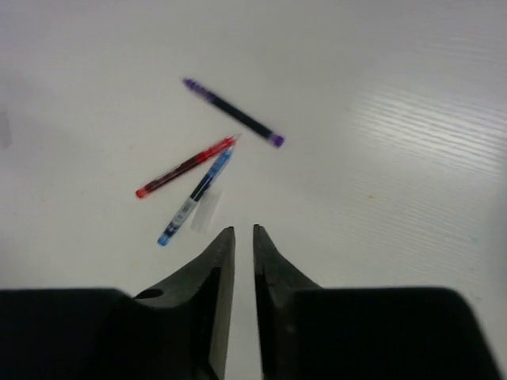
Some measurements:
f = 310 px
**Question:** Toward which side of the photo does the blue pen at (187, 207) have to be moved to sit in line with the gripper?
**Answer:** right

**Question:** Is the red pen at (201, 157) right or left of the gripper's fingertips from this viewpoint?
**Answer:** left

**Question:** Is 9 inches of forward travel too little to carry the fingertips to the point where they line up with the red pen at (201, 157)?
**Answer:** No

